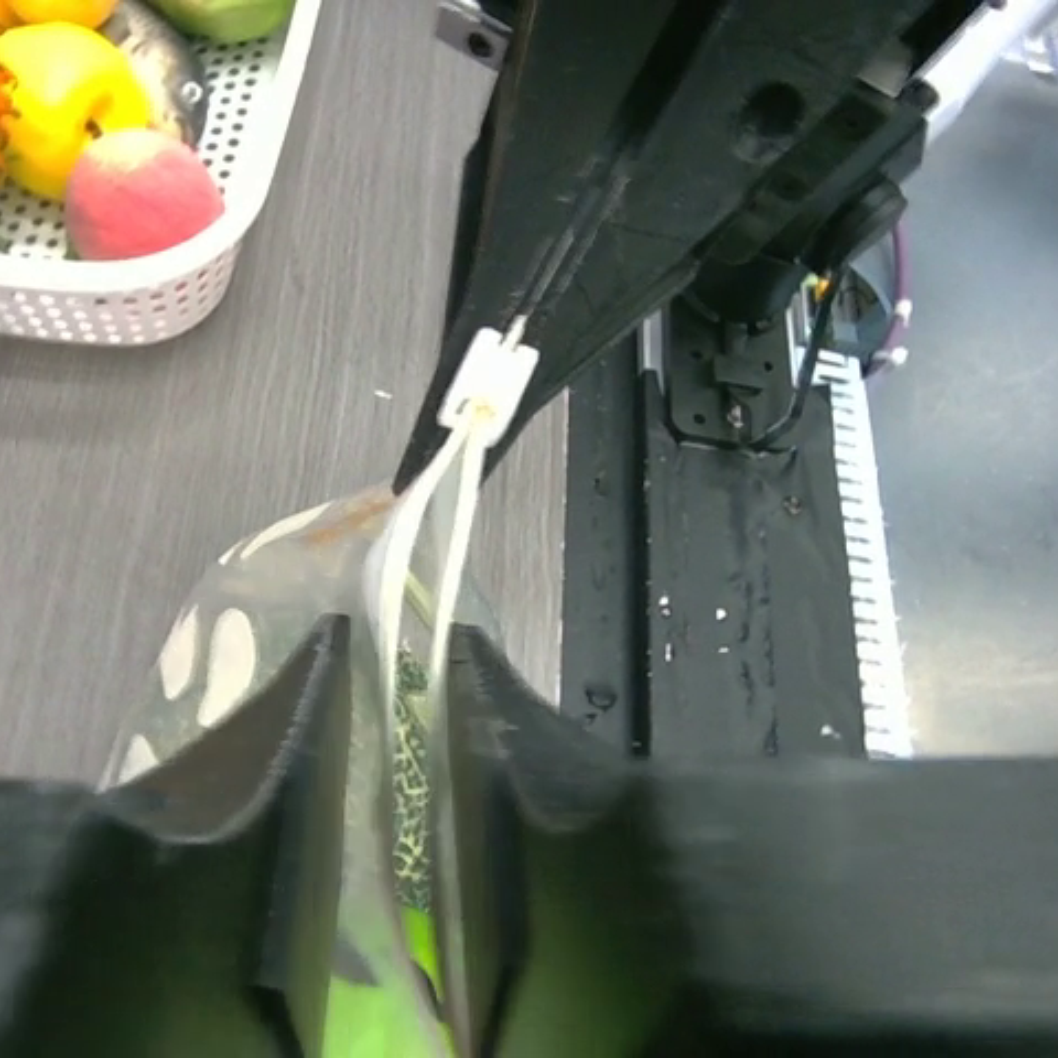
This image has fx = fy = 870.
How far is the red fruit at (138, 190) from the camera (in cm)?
38.2
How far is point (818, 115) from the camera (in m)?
0.110
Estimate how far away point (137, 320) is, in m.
0.390
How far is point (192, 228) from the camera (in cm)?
38.6
